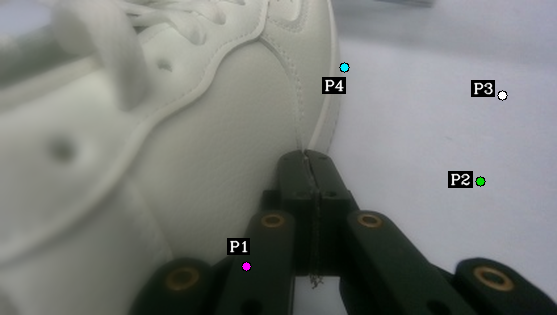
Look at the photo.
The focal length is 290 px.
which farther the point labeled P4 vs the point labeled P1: The point labeled P4.
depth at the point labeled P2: 5.3 inches.
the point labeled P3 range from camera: 5.9 inches.
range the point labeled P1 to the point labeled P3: 6.5 inches.
